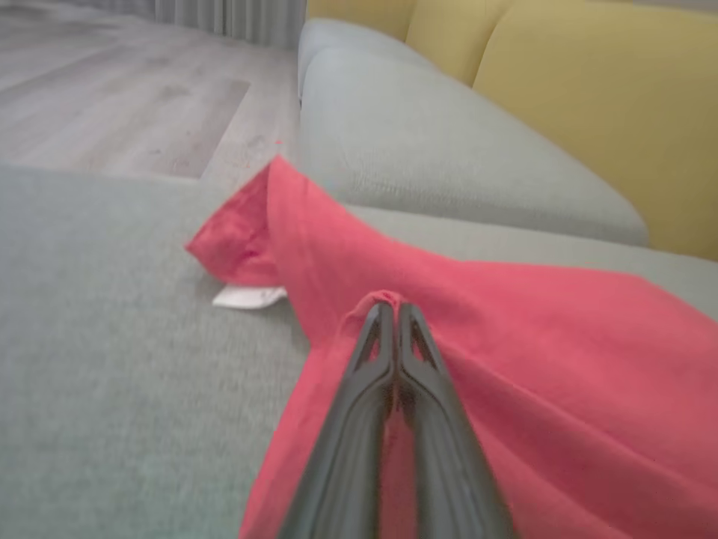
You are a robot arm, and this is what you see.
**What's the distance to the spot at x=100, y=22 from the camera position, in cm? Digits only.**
243.4

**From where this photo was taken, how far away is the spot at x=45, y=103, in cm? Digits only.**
125.8

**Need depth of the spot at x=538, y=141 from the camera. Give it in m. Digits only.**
0.751

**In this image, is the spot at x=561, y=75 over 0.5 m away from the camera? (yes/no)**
yes

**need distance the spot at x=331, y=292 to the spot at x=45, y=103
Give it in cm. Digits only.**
159.6

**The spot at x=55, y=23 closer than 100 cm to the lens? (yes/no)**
no

